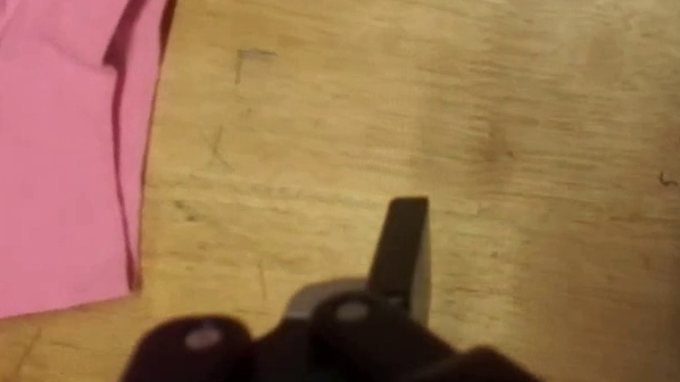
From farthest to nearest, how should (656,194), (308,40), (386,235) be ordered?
(308,40), (656,194), (386,235)

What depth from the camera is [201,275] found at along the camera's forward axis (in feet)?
0.884

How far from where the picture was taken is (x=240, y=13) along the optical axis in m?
0.259

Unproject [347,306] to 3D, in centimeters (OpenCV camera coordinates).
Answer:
(0.1, 1.6, 11.9)

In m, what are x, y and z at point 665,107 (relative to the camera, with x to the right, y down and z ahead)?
(0.091, -0.023, 0.221)

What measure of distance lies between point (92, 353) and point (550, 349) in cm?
14.2

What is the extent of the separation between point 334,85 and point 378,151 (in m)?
0.024

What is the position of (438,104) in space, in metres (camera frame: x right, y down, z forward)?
(0.029, -0.025, 0.242)

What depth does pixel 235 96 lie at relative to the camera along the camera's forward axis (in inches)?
10.31

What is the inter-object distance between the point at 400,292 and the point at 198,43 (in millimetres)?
159

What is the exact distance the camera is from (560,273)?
23.5 cm

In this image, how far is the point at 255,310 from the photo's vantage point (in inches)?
10.43

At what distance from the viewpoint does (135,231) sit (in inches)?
10.77

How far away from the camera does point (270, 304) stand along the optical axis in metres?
0.263

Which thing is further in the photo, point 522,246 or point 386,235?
point 522,246

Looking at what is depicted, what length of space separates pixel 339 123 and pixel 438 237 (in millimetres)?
45

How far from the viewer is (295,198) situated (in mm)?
258

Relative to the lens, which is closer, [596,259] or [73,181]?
[596,259]

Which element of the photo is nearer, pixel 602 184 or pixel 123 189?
pixel 602 184

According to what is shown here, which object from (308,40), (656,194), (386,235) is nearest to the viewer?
(386,235)

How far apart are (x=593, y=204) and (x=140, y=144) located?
138 mm

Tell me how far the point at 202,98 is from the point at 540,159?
0.105 meters

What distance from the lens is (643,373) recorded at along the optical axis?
229mm
